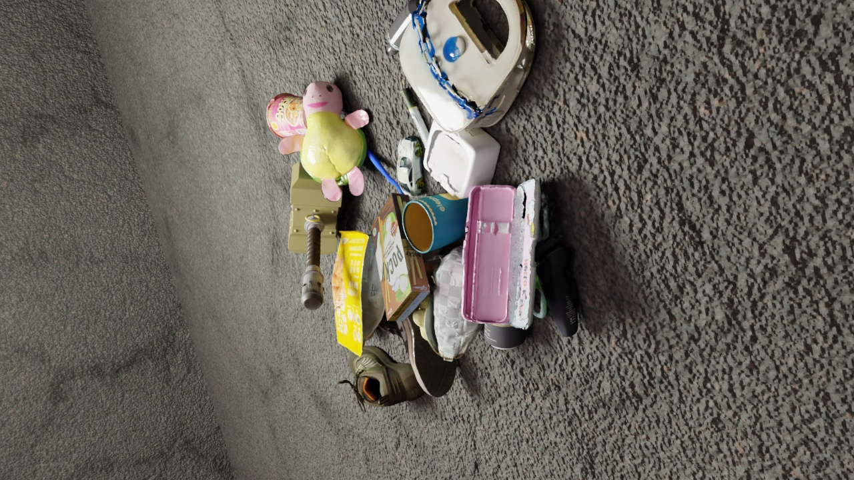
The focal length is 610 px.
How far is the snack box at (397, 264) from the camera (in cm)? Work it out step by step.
Edges: (390, 194), (409, 314)
Physical size across the view ≈ 20.1 cm
Apparent size = √((409 − 390)² + (314 − 194)²) = 121 px
Distance = focal length × physical size ÷ apparent size = 610 × 20.1 ÷ 121 = 101.3 cm
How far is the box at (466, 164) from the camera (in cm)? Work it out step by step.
Edges: (423, 158), (498, 158)
Physical size across the view ≈ 11.3 cm
Apparent size = 498 − 423 = 75 px
Distance = focal length × physical size ÷ apparent size = 610 × 11.3 ÷ 75 = 91.9 cm
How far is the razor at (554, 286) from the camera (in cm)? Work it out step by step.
Edges: (551, 237), (565, 337)
Physical size across the view ≈ 13.9 cm
Apparent size = √((565 − 551)² + (337 − 237)²) = 101 px
Distance = focal length × physical size ÷ apparent size = 610 × 13.9 ÷ 101 = 84.0 cm
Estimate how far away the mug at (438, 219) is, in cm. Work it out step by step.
Edges: (401, 222), (465, 222)
Physical size across the view ≈ 10.1 cm
Apparent size = 465 − 401 = 64 px
Distance = focal length × physical size ÷ apparent size = 610 × 10.1 ÷ 64 = 96.3 cm
